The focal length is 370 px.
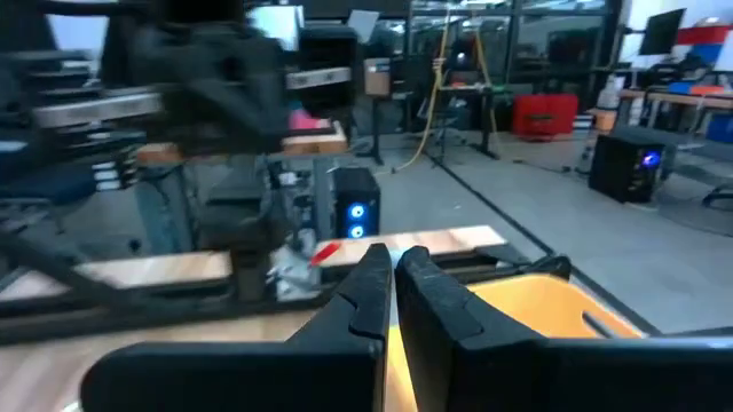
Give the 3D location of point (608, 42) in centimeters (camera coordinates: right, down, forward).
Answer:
(321.1, -209.3, 479.4)

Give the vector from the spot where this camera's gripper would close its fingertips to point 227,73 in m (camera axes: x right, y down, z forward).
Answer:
(-0.087, -0.091, 0.099)

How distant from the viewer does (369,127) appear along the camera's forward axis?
4.312 m

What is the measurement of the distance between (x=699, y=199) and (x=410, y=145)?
2.784m

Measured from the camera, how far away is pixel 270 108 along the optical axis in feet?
0.606

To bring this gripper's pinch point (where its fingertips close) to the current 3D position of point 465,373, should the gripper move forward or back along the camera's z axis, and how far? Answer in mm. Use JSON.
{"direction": "back", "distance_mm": 53}

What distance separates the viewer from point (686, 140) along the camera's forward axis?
2.921 m

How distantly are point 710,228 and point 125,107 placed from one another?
3.434 m

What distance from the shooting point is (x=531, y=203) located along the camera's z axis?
306.4 centimetres

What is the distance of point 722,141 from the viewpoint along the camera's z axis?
2787 millimetres

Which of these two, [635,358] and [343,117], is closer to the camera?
[635,358]

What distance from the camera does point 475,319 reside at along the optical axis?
65 mm

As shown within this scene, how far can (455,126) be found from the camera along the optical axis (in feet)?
15.412

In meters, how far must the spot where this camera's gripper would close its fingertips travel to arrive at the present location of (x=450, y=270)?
0.444

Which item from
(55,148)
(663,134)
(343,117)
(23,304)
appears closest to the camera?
(55,148)

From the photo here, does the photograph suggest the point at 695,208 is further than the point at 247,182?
Yes

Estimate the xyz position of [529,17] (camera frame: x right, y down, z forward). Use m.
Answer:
(2.114, -2.351, 4.664)

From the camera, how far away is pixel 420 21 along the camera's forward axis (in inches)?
177.06

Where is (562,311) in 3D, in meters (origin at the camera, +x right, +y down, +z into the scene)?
(0.207, 0.112, 0.381)

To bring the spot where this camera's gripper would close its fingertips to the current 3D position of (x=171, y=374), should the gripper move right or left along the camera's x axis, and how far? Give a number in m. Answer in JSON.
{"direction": "left", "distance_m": 0.028}

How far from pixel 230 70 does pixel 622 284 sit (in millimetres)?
2306

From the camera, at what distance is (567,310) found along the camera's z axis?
14.80 inches

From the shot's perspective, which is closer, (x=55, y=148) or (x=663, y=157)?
(x=55, y=148)

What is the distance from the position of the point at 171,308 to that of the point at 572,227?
108.23 inches

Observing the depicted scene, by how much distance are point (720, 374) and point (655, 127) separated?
422.5 cm

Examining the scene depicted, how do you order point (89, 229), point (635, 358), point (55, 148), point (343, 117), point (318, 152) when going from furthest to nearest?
1. point (89, 229)
2. point (318, 152)
3. point (343, 117)
4. point (55, 148)
5. point (635, 358)

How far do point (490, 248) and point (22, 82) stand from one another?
544mm
